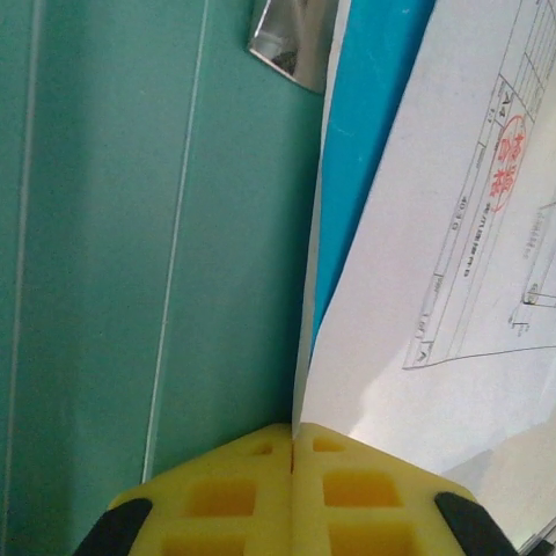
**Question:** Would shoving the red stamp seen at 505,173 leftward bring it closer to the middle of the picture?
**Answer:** yes

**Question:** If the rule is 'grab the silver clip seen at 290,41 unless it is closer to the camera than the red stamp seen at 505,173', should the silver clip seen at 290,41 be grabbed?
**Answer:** no

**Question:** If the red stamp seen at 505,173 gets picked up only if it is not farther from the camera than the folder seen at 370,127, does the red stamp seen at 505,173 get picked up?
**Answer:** no

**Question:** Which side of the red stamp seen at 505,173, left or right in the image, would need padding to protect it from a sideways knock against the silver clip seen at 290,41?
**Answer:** left

